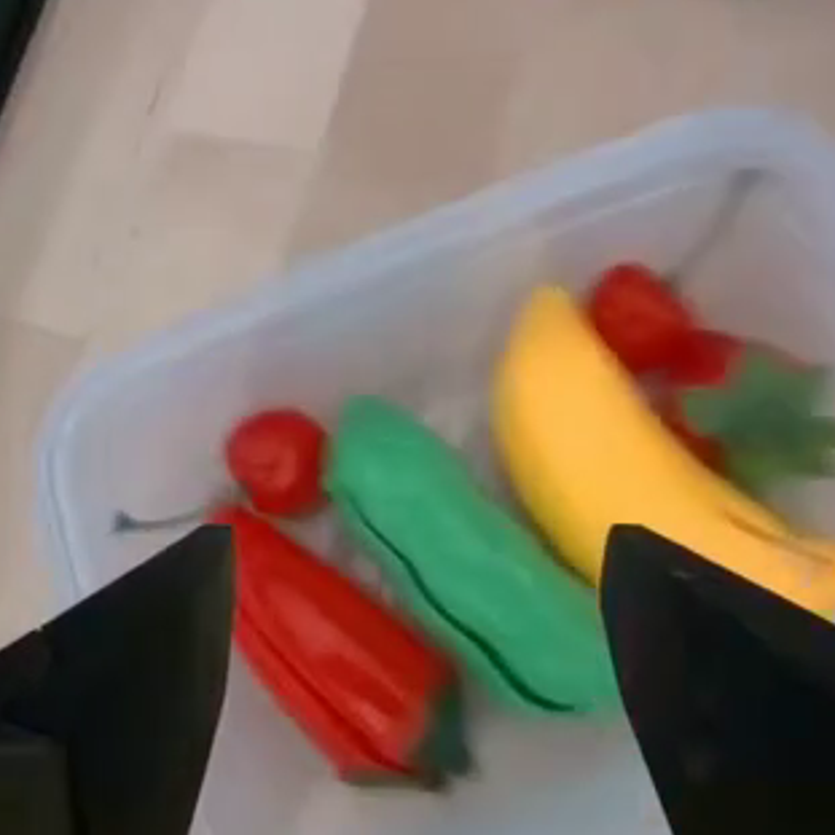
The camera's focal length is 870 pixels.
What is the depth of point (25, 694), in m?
0.064
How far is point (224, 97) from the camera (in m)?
0.253
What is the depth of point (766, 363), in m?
0.180
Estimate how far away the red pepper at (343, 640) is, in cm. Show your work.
Real span ≈ 3.0 cm
Opposite edges: (277, 697), (383, 606)
Apparent span = √((383 − 277)² + (697 − 606)²) = 140 px
Depth = focal length × real span ÷ apparent span = 870 × 3.0 ÷ 140 = 18.6 cm
